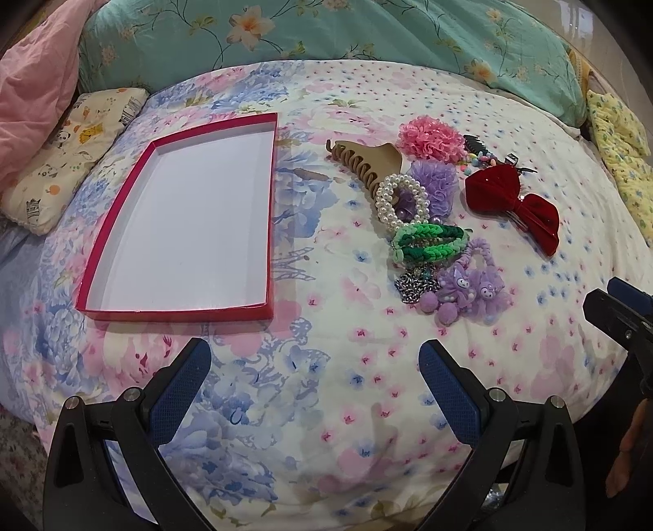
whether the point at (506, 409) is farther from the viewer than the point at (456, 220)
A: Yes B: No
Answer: B
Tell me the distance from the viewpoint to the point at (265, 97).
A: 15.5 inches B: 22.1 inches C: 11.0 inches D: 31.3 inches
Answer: A
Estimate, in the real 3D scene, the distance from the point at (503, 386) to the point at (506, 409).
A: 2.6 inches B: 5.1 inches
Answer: B
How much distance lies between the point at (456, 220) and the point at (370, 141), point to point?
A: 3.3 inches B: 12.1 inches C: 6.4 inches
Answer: C
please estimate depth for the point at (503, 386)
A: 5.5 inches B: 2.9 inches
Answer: A
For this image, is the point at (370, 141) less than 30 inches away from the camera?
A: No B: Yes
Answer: B
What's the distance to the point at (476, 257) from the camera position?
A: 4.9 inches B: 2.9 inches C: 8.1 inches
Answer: C
